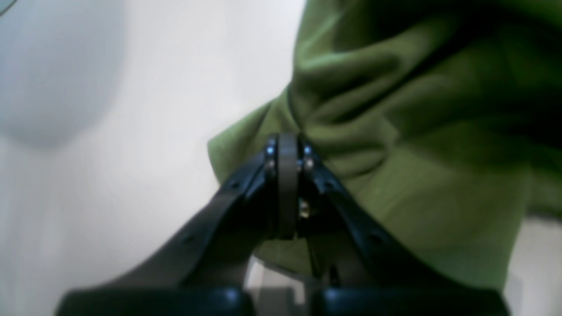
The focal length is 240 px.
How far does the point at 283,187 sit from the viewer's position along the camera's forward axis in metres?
0.09

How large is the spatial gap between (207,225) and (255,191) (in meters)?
0.02

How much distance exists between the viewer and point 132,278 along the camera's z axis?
0.166 ft

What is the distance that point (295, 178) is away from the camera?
3.72 inches

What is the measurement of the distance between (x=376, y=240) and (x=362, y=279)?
0.01 meters

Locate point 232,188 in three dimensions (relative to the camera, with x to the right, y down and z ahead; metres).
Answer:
(-0.019, 0.010, 0.084)

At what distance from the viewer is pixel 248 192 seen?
0.08 meters

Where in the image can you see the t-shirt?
(395, 153)

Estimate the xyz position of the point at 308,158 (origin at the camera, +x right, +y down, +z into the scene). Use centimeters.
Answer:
(0.9, -0.1, 9.7)

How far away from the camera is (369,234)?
64 millimetres

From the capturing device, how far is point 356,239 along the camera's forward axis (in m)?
0.06

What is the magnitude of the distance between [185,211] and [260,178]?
0.145 feet

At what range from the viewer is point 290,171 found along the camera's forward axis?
3.73 inches

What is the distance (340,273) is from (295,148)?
5.0cm

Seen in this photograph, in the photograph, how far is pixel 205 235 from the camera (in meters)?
0.06
